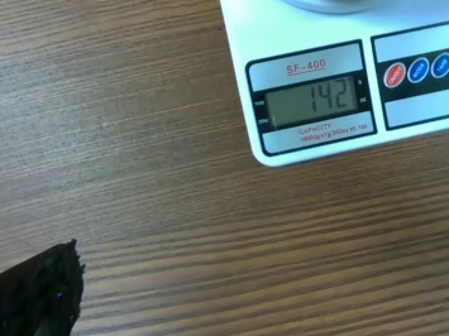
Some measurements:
Operator: longest dimension the display @ [321, 99]
(A) 2.0 inches
(B) 1.3 inches
Robot: (A)
Operator: the display @ [321, 99] how wide
(A) 1.8 inches
(B) 0.8 inches
(C) 0.4 inches
(D) 3.8 inches
Robot: (B)
Operator: If I'm looking through this camera, how far away is the display @ [321, 99]?
(A) 25.9 inches
(B) 13.1 inches
(C) 9.3 inches
(D) 18.4 inches
Robot: (C)
